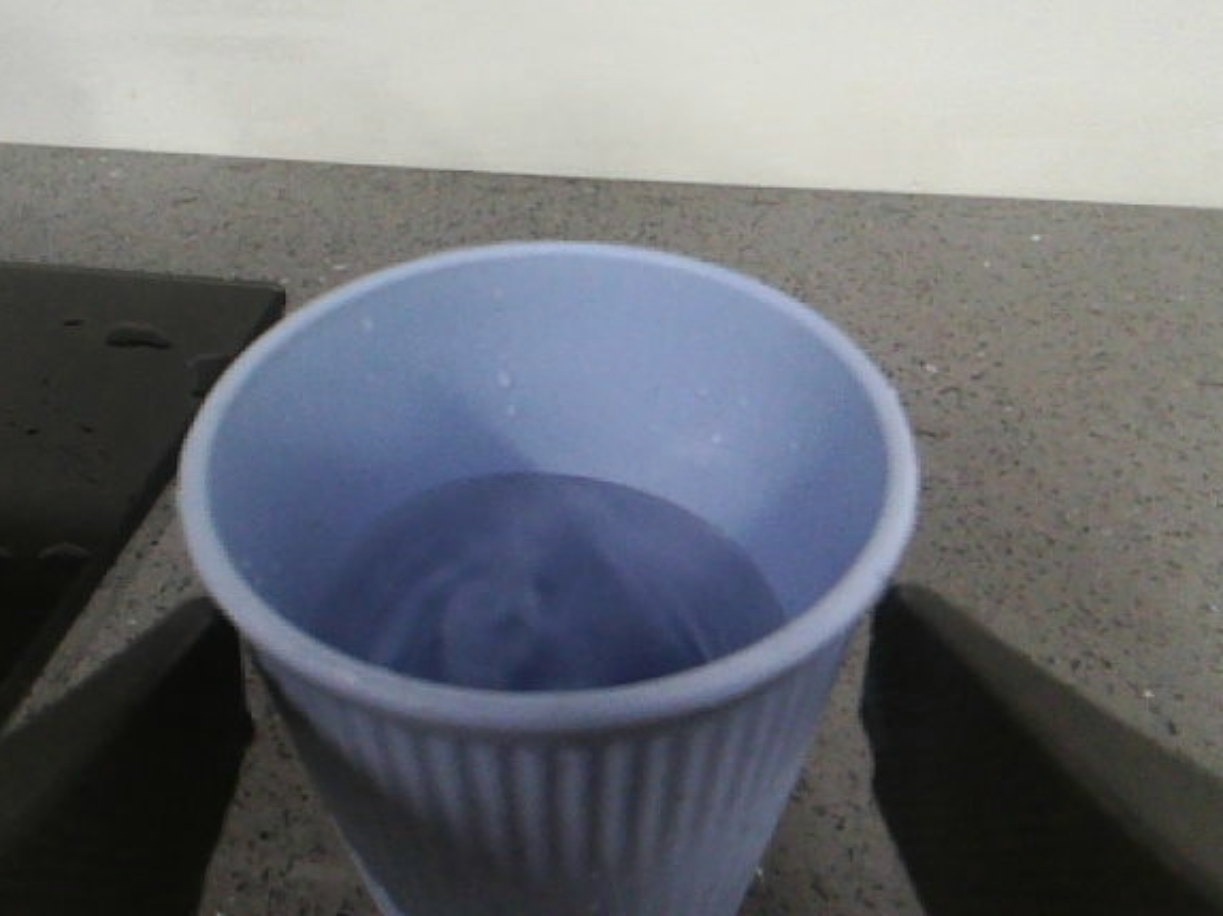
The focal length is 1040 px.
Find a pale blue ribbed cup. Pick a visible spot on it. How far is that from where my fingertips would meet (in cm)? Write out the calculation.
Where the fingertips would meet: pixel (572, 666), depth ~ 11.7 cm
Pale blue ribbed cup: pixel (665, 373), depth ~ 12.8 cm
Forward = object depth - fingertip depth = 12.8 - 11.7 = 1.1 cm
Right of the fingertips ~ 1.1 cm
Down from the fingertips ~ -3.3 cm
Straight-line distance = sqrt(forward**2 + right**2 + down**2) = sqrt(1.1**2 + 1.1**2 + (-3.3)**2) = 3.6 cm
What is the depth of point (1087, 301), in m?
0.345
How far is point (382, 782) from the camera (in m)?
0.086
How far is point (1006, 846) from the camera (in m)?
0.086
